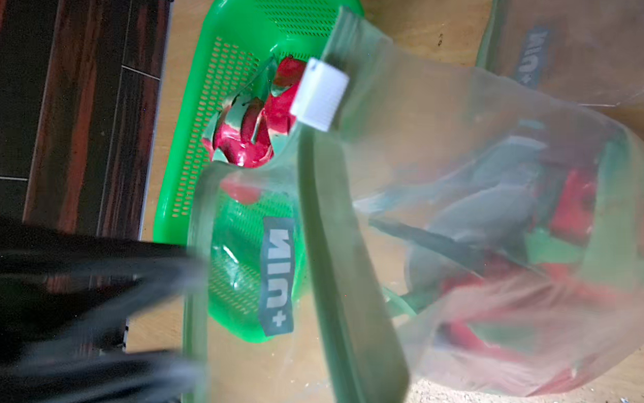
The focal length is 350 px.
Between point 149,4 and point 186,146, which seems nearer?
point 186,146

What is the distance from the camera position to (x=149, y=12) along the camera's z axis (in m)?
0.759

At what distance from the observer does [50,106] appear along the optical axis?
0.660 meters

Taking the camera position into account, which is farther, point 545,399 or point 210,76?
point 210,76

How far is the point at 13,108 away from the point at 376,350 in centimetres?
77.3

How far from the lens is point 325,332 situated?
8.2cm

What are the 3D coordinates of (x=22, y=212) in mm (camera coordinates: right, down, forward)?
(-506, 13, 656)

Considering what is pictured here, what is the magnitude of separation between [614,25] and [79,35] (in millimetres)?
829

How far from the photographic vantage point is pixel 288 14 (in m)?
0.437

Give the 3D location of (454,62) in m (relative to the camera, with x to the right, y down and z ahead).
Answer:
(0.148, -0.144, 0.360)

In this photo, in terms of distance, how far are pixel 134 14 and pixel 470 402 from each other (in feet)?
2.825

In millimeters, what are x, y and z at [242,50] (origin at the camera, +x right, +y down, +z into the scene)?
(-112, -206, 504)

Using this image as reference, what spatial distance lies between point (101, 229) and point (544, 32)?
81.9cm

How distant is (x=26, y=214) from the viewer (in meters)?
0.659

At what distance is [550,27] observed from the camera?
30.4cm

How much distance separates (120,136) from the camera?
0.755 meters

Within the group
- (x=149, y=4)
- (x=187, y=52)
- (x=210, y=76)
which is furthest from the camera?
(x=149, y=4)

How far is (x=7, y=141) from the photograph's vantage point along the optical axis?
2.055 ft

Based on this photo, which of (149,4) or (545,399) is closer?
(545,399)

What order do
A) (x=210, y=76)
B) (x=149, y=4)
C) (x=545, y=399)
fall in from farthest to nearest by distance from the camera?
1. (x=149, y=4)
2. (x=210, y=76)
3. (x=545, y=399)

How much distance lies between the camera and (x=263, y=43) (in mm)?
509

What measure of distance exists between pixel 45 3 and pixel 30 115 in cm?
18.3

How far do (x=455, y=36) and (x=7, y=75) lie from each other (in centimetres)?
70.8
